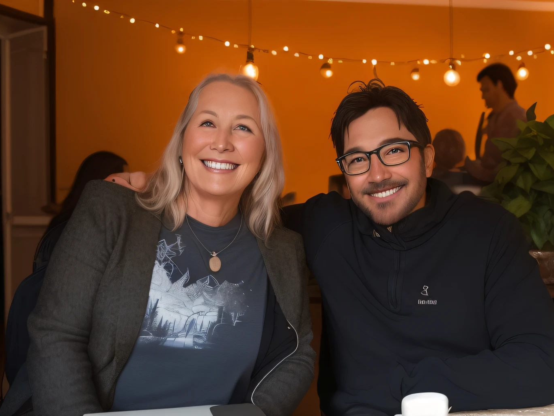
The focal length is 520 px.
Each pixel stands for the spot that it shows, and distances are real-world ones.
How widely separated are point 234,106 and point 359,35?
343cm

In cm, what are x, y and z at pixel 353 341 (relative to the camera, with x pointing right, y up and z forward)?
(22, -39, 152)

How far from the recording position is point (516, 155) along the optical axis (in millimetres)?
1997

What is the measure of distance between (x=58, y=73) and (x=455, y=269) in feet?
11.5

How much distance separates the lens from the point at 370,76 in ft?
15.1

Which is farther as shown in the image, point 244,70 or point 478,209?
point 244,70

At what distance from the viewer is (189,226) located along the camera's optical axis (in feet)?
4.91

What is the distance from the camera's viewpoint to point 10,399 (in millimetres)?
1305

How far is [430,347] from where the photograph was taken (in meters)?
1.48

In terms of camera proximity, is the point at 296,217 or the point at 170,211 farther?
the point at 296,217

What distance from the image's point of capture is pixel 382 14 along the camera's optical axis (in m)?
4.60

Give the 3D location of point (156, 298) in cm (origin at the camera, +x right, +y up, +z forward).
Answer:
(-31, -23, 135)

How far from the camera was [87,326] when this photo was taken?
4.23 ft

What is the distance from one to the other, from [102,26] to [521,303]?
375 cm

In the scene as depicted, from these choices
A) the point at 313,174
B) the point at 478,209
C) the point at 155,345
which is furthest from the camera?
the point at 313,174

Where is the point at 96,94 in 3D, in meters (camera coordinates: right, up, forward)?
(-1.41, 0.88, 4.07)

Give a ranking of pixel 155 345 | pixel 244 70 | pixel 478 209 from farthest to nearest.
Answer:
pixel 244 70
pixel 478 209
pixel 155 345

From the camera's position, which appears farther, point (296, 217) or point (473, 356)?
point (296, 217)

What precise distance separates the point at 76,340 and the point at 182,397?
0.99ft

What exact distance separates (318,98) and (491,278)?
10.8 feet

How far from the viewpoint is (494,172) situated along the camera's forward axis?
4.46 metres

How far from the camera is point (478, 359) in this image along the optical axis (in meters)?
1.34

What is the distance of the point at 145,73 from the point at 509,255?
11.3ft
